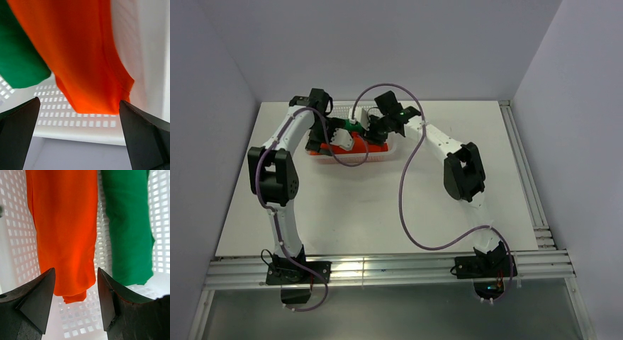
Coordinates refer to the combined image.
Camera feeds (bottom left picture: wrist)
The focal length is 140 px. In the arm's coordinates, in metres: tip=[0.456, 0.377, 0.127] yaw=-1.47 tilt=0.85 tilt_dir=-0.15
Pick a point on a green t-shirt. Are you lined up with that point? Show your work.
Green t-shirt: pixel (127, 223)
Where the gripper would land if it went straight down: (68, 270)
Offset right in the picture ≈ 0.069 m
Offset up in the picture ≈ 0.058 m
Picture right, in the arm's axes = (cos(yaw), sin(yaw)) = (cos(-1.47), sin(-1.47)) = (0.101, -0.995)
Picture up, in the arm's axes = (-sin(yaw), cos(yaw)) = (0.995, 0.101)
Move = offset right * picture right + offset up * picture up = 0.069 * (0.101, -0.995) + 0.058 * (0.995, 0.101) = (0.065, -0.063) m
Goal = tip + move = (0.456, 0.377) + (0.065, -0.063) = (0.521, 0.314) m
Length of the move = sqrt(0.065^2 + (-0.063)^2) = 0.091 m
Lined up (within 0.02 m)? 0.091 >= 0.02, so no
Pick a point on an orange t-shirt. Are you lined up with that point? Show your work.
Orange t-shirt: pixel (62, 223)
Where the gripper would land if it went straight down: (68, 270)
Offset right in the picture ≈ -0.008 m
Offset up in the picture ≈ 0.058 m
Picture right, in the arm's axes = (cos(yaw), sin(yaw)) = (cos(-1.47), sin(-1.47)) = (0.101, -0.995)
Picture up, in the arm's axes = (-sin(yaw), cos(yaw)) = (0.995, 0.101)
Move = offset right * picture right + offset up * picture up = -0.008 * (0.101, -0.995) + 0.058 * (0.995, 0.101) = (0.057, 0.014) m
Goal = tip + move = (0.456, 0.377) + (0.057, 0.014) = (0.513, 0.391) m
Length of the move = sqrt(0.057^2 + 0.014^2) = 0.059 m
Lined up (within 0.02 m)? 0.059 >= 0.02, so no
